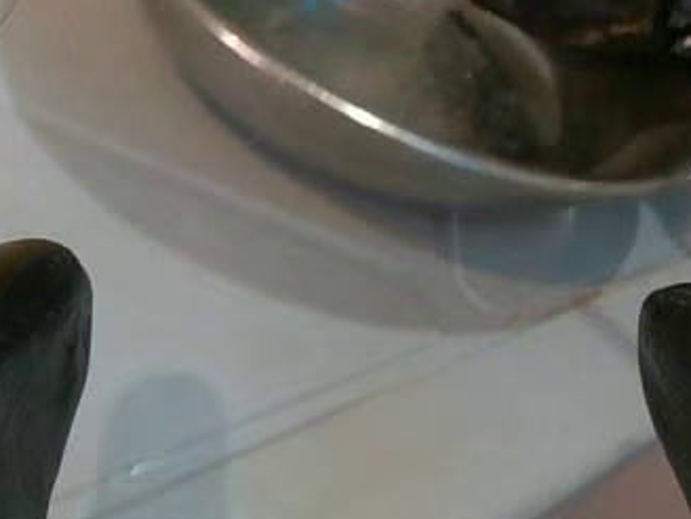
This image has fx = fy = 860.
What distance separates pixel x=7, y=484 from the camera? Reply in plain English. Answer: Depth: 0.072m.
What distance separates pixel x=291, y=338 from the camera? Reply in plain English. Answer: Depth: 0.162m.
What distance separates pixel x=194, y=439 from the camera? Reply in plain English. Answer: Depth: 0.141m.
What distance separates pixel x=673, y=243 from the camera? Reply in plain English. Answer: Depth: 0.220m.
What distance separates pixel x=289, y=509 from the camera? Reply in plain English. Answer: Depth: 0.139m.
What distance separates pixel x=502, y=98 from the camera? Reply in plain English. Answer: Depth: 0.245m.
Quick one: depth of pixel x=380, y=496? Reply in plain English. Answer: Roughly 0.147m.
